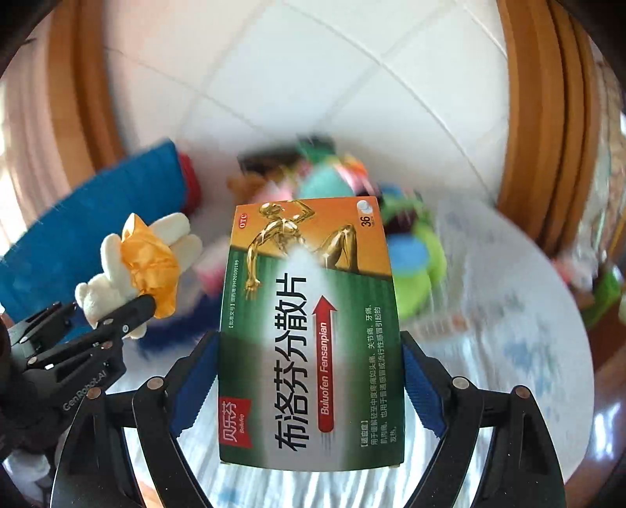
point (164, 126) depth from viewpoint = 0.670m.
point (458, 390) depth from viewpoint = 0.063m.
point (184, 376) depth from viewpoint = 0.073m.
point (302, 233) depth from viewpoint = 0.128m.
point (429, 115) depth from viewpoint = 0.577m.
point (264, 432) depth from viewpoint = 0.088m.
